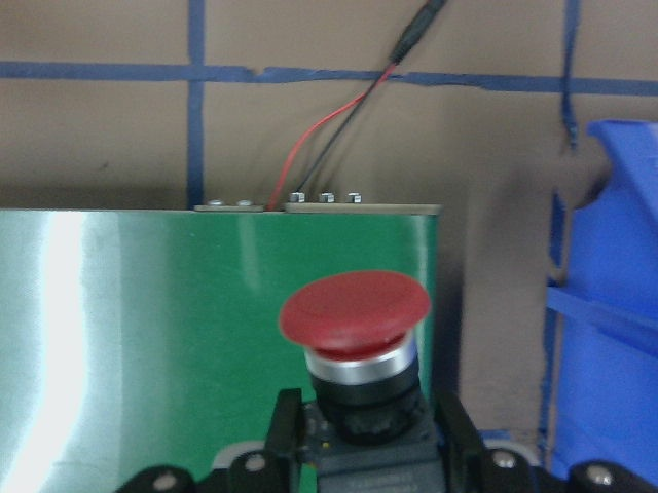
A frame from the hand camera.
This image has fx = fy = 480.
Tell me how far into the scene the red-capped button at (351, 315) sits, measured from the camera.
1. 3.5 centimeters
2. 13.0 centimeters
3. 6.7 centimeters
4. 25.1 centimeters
2
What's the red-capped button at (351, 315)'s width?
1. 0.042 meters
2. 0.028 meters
1
